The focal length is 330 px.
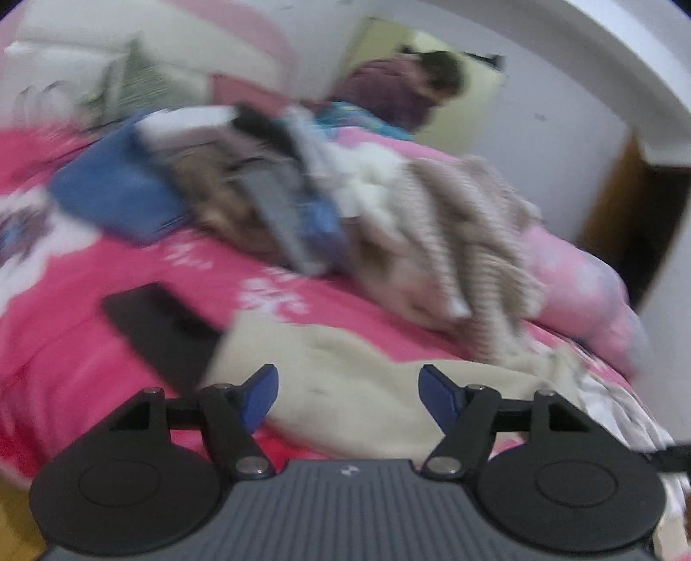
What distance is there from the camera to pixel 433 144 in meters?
2.062

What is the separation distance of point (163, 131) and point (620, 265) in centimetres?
300.0

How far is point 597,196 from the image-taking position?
186.2cm

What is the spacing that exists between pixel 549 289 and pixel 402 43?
203.9 cm

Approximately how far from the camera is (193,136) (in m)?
0.353

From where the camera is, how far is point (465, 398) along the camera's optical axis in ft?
0.310

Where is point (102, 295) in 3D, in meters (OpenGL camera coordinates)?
(-0.208, -0.010, -0.219)

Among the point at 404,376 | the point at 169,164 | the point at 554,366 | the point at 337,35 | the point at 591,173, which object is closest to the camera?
the point at 404,376

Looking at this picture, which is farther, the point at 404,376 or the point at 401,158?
the point at 401,158

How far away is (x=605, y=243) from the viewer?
191.4 centimetres

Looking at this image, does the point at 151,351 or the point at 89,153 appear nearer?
the point at 151,351

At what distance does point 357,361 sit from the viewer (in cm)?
27.1

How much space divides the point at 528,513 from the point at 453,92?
121.6 cm

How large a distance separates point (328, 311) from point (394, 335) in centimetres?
9.2

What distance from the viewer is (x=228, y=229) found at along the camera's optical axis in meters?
0.402

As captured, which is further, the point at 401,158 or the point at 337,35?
the point at 337,35

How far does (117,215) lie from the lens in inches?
11.92

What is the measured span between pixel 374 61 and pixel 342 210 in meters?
0.755

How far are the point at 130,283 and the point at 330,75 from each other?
2.019m

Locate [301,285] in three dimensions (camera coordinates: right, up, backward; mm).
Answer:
(-55, -6, -404)

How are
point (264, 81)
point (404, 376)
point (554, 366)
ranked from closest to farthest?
point (404, 376)
point (554, 366)
point (264, 81)

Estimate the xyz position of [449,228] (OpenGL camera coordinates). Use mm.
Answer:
(161, 82, -477)

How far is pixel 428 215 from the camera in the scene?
18.24 inches
